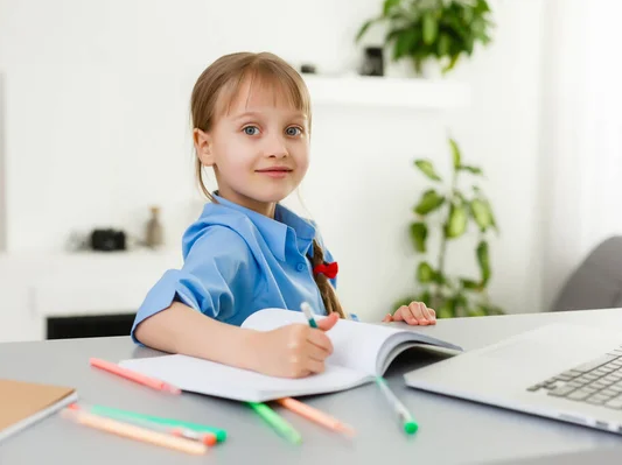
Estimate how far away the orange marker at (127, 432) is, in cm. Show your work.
Opposite edges: (63, 412), (206, 452)
Actual span across the line of sight: about 12.2 cm
Span in the image = sqrt((206 - 63)^2 + (452 - 412)^2) = 148 px
Focal length: about 810 px
Depth = focal length * actual span / span in the image = 810 * 12.2 / 148 = 66.8 cm
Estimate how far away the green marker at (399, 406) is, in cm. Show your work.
Opposite edges: (380, 376), (414, 434)
Actual span across the line of sight: about 6.1 cm
Span in the image = sqrt((414 - 380)^2 + (434 - 376)^2) = 67 px
Depth = focal length * actual span / span in the image = 810 * 6.1 / 67 = 73.7 cm
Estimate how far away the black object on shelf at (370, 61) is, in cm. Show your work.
Opposite edges: (372, 46), (372, 76)
Actual span across the line of sight: about 13.5 cm
Span in the image = 76 - 46 = 30 px
Depth = focal length * actual span / span in the image = 810 * 13.5 / 30 = 364.5 cm
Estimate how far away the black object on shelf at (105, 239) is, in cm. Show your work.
Opposite edges: (88, 239), (126, 239)
Actual span across the line of sight: about 15.1 cm
Span in the image = 126 - 88 = 38 px
Depth = focal length * actual span / span in the image = 810 * 15.1 / 38 = 321.9 cm
